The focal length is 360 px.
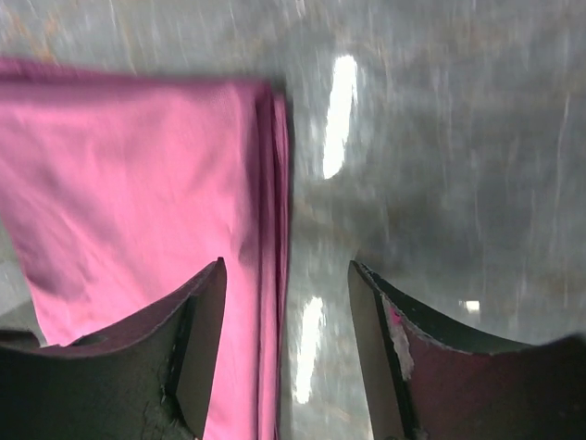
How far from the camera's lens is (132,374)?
0.06 metres

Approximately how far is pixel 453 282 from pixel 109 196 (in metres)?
0.19

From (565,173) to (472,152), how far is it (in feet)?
0.09

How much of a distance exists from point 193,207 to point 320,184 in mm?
71

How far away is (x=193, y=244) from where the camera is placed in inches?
7.51

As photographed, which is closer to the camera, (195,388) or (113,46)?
(195,388)

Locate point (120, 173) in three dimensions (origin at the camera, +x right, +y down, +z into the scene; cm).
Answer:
(-9.5, -2.5, 19.8)

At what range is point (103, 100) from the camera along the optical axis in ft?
0.59

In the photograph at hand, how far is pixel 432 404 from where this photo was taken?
0.212 feet

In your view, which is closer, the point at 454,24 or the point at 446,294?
the point at 454,24

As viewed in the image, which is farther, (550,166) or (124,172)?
(124,172)

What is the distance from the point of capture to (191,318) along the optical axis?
97 millimetres

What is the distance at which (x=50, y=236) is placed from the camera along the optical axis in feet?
0.86

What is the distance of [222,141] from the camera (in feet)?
0.51

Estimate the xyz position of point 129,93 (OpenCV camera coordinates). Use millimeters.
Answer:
(-78, -60, 171)

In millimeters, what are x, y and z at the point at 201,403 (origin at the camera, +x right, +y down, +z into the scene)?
(-28, 56, 109)

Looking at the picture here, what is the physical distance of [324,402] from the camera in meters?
0.19

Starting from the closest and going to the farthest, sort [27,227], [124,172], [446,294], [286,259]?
1. [446,294]
2. [286,259]
3. [124,172]
4. [27,227]

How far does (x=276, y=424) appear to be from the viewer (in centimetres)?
22.3

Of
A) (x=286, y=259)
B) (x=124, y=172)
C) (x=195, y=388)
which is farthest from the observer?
(x=124, y=172)

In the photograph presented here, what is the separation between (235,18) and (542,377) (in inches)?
5.60

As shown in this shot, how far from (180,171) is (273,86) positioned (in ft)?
0.22

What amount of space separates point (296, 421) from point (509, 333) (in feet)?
0.44
